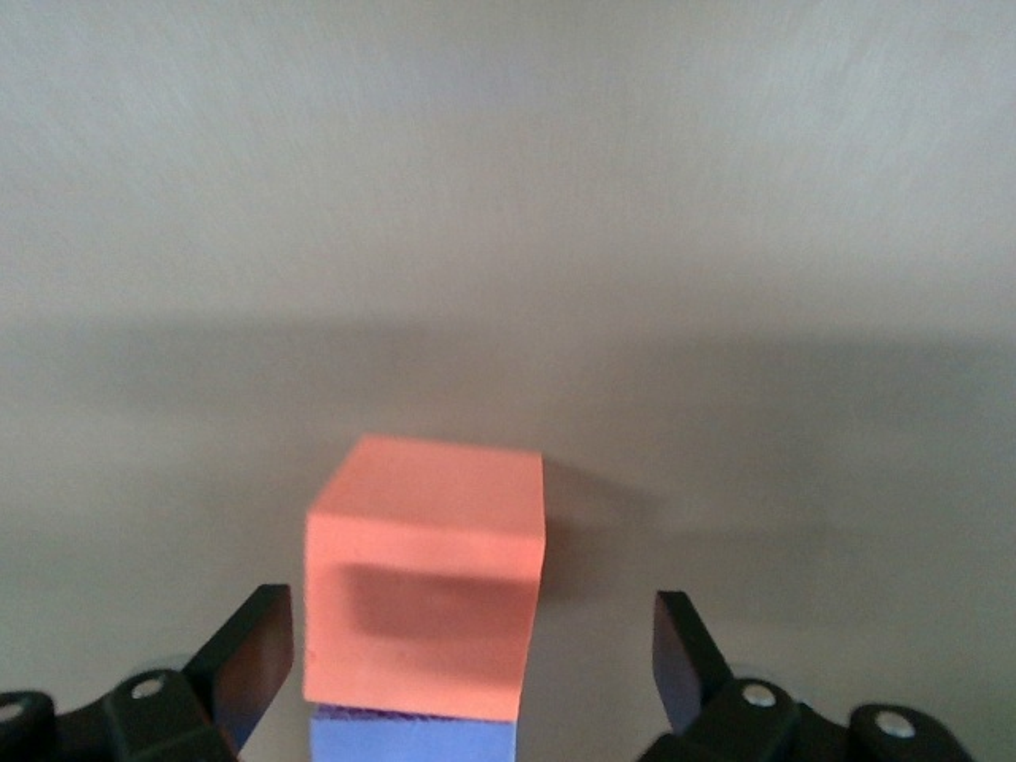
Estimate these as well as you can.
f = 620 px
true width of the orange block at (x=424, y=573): 5.9 centimeters
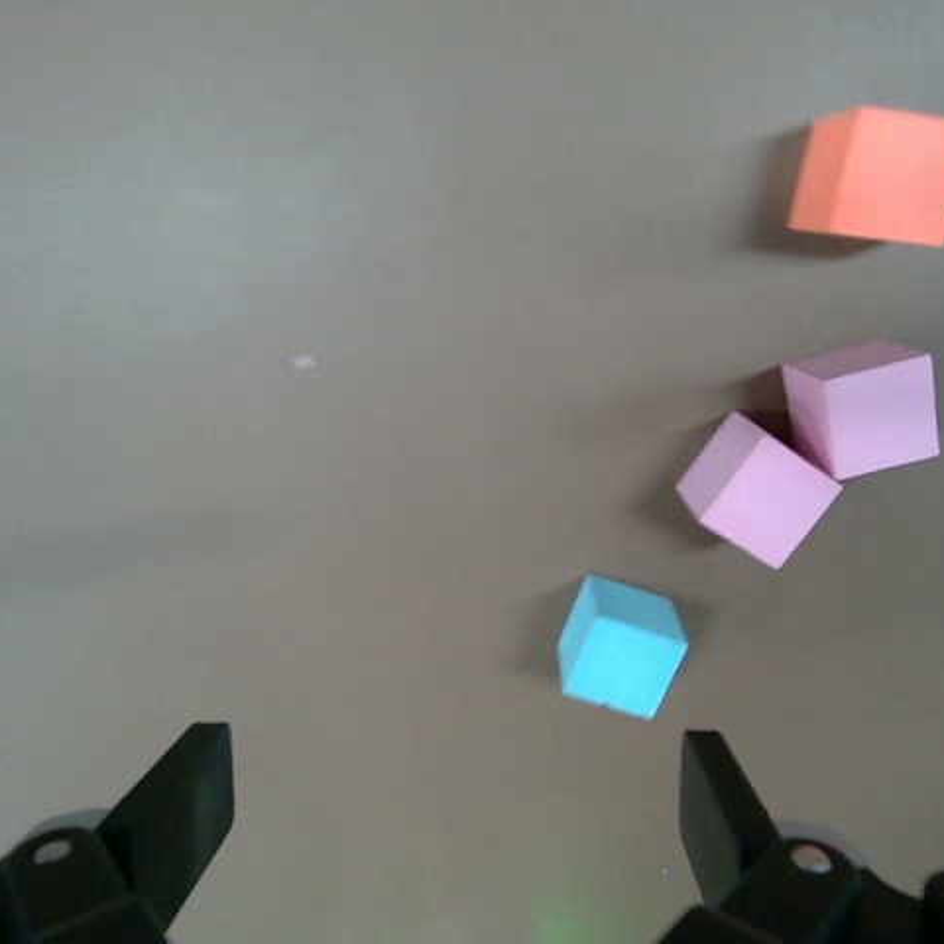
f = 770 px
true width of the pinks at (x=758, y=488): 8.3 centimeters
